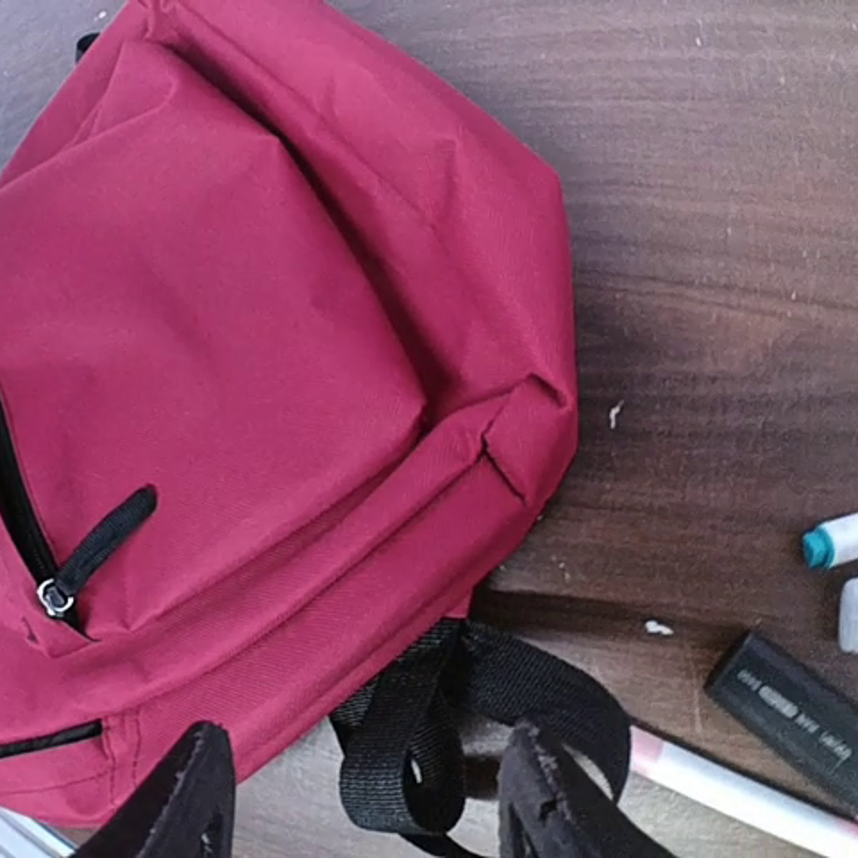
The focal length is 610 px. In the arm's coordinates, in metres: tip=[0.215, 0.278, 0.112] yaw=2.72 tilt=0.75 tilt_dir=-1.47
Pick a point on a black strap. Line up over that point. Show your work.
Black strap: pixel (488, 689)
Where the gripper would land: (476, 671)
Offset right in the picture ≈ 0.004 m
Offset up in the picture ≈ -0.005 m
Picture right, in the arm's axes = (cos(yaw), sin(yaw)) = (cos(2.72), sin(2.72)) = (-0.912, 0.409)
Picture up, in the arm's axes = (-sin(yaw), cos(yaw)) = (-0.409, -0.912)
Move = offset right × picture right + offset up × picture up = 0.004 × (-0.912, 0.409) + (-0.005) × (-0.409, -0.912) = (-0.002, 0.006) m
Target = tip + move = (0.215, 0.278) + (-0.002, 0.006) = (0.213, 0.284) m
Length of the move = √((-0.002)² + 0.006²) = 0.006 m
Lined up to begin with (within 0.02 m)? 0.006 < 0.02, so yes
